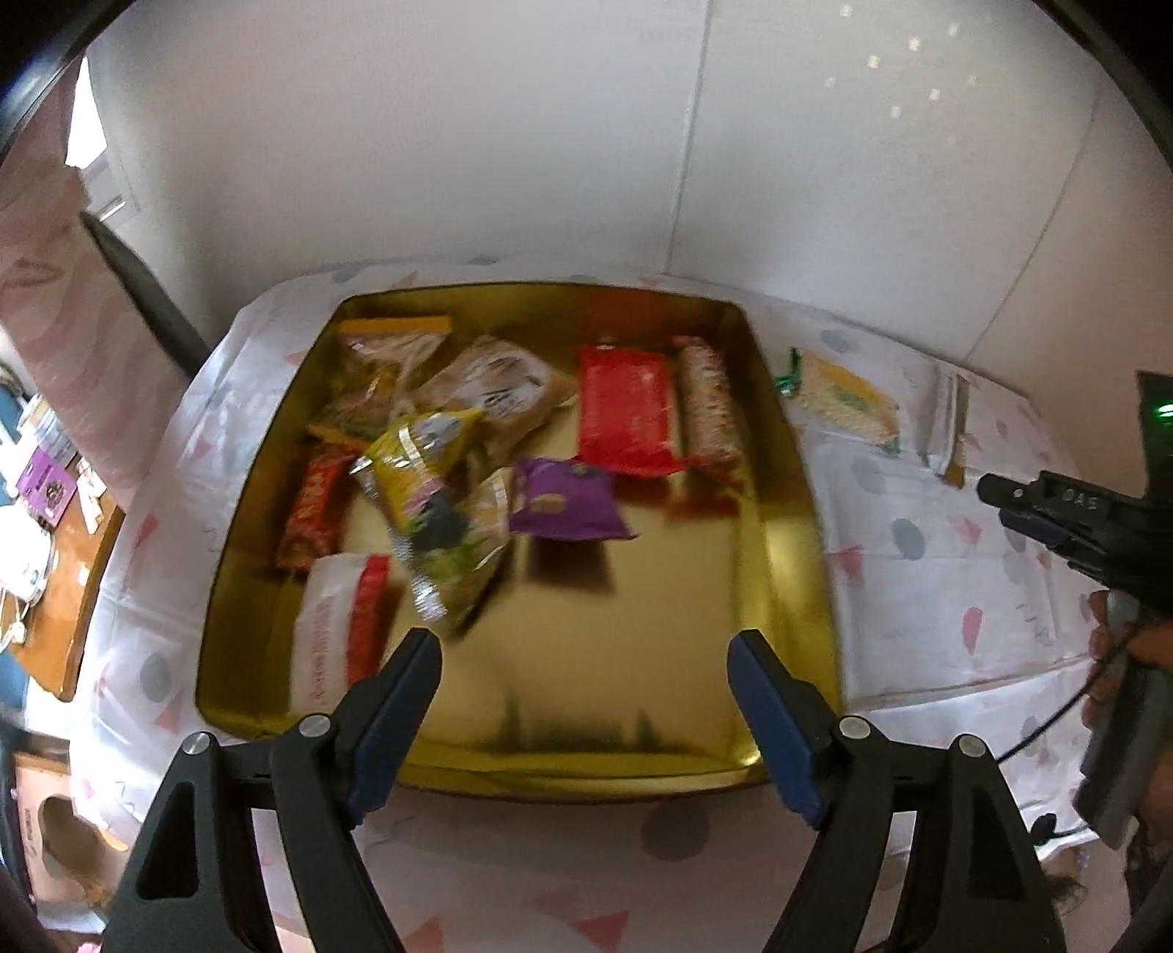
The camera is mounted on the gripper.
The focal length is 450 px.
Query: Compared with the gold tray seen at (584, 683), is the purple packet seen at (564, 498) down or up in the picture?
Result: Up.
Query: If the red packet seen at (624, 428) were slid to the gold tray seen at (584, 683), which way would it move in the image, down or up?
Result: Down.
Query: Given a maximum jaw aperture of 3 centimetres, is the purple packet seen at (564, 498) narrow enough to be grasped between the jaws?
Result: No.
